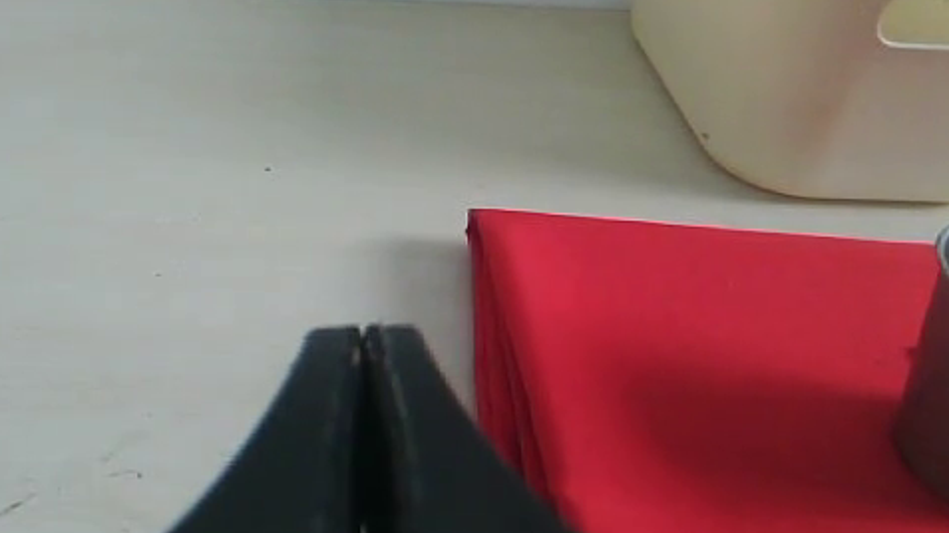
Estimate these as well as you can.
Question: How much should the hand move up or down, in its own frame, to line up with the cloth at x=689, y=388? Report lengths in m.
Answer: Move 0.128 metres down.

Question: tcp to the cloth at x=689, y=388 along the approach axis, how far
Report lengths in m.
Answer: Approx. 0.186 metres.

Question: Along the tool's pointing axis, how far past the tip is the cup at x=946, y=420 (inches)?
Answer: Approx. 6.0 inches.

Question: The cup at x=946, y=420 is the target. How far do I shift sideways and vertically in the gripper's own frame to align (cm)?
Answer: The gripper should go 17.9 centimetres right and 11.6 centimetres down.

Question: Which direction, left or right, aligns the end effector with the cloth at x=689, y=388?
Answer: Hmm, right.

